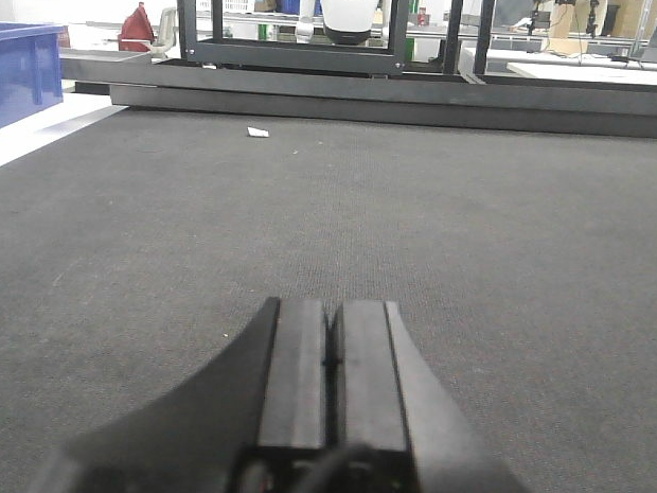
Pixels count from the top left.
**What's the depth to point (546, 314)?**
40.1 cm

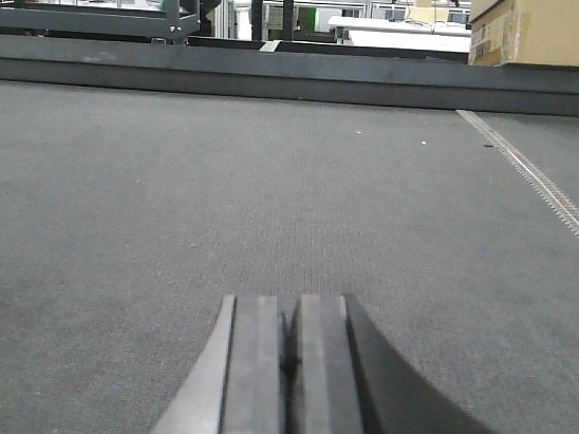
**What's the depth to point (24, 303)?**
35.1 cm

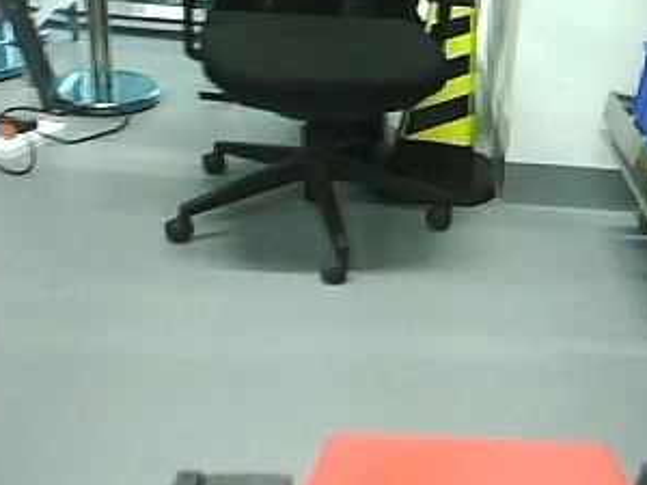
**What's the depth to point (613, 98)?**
231.0 cm

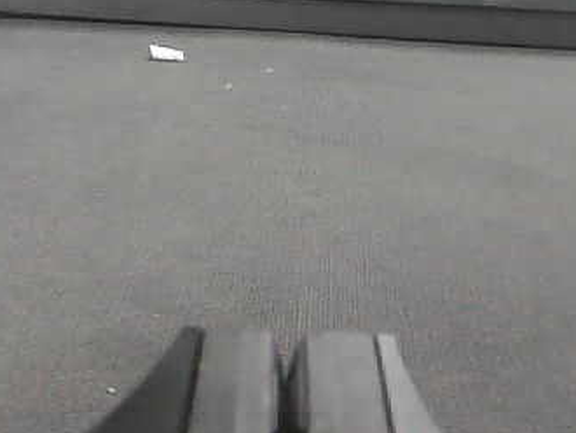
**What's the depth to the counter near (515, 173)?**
60.2 cm

